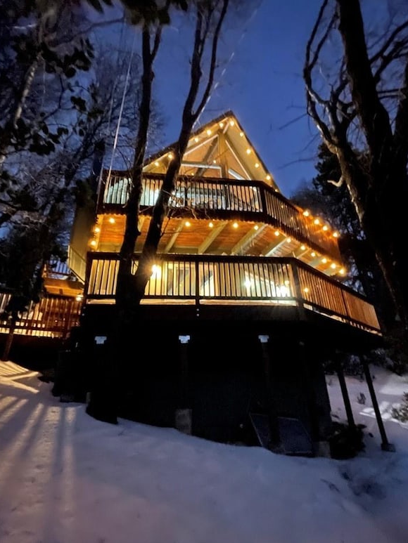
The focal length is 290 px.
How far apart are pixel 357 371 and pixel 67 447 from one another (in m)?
18.7

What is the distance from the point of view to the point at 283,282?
7974mm

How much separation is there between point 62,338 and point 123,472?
764cm

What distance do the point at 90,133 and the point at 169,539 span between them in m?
17.9

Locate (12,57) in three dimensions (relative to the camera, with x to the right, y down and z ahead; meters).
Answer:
(-4.73, -5.30, 7.30)

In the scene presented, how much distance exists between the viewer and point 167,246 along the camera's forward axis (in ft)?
36.9

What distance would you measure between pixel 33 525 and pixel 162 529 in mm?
1086

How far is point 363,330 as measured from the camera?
31.3 feet

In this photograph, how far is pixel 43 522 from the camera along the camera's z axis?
238 cm

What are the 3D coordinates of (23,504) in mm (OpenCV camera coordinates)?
(-1609, 2085, 2563)

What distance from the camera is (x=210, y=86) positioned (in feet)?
25.4

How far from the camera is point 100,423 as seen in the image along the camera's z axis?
15.4ft

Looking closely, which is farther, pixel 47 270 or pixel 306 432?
pixel 47 270

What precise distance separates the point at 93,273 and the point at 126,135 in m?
7.06

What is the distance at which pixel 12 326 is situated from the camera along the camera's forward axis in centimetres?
947

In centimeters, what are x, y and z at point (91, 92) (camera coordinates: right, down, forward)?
(-209, -335, 550)

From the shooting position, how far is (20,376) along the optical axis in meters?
7.86

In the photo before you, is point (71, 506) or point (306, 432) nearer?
point (71, 506)

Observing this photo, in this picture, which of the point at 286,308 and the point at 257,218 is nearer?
the point at 286,308

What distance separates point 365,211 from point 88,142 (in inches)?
633

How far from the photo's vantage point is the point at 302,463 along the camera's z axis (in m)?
5.01

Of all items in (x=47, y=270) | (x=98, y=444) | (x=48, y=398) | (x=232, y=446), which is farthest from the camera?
(x=47, y=270)

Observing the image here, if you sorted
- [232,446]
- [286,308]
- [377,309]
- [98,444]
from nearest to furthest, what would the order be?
[98,444], [232,446], [286,308], [377,309]
